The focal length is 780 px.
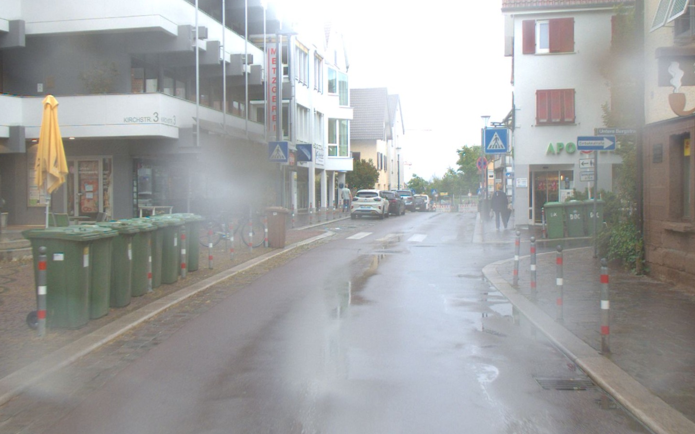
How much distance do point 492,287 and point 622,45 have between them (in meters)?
15.3

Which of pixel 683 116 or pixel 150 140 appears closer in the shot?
pixel 683 116

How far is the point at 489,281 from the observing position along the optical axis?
14.2 meters

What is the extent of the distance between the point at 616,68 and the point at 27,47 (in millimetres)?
20948

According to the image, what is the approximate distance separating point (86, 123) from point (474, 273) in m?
16.4

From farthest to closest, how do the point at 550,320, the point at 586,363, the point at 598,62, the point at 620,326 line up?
the point at 598,62, the point at 550,320, the point at 620,326, the point at 586,363

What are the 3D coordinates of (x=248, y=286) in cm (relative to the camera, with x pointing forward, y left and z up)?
(1309, 168, -112)

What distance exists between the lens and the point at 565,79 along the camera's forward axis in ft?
97.7

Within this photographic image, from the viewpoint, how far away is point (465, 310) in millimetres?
10861

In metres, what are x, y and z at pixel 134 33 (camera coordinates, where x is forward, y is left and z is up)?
(27.87, 7.74, 6.34)

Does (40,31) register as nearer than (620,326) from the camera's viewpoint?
No

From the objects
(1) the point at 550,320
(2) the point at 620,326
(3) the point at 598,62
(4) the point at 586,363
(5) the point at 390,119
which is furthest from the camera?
(5) the point at 390,119

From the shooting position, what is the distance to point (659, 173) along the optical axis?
13637 mm

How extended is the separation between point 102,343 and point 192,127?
2174 cm

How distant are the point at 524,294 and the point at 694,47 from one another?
4342 millimetres

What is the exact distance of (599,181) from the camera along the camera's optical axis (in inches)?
1056

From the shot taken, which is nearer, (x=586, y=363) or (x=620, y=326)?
(x=586, y=363)

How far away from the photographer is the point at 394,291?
12.4 meters

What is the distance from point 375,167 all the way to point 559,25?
3554cm

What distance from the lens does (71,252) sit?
27.6ft

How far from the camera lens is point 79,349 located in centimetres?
784

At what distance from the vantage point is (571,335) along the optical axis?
28.2 ft

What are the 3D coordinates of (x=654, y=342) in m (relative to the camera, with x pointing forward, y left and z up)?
(8.14, -3.17, -1.23)
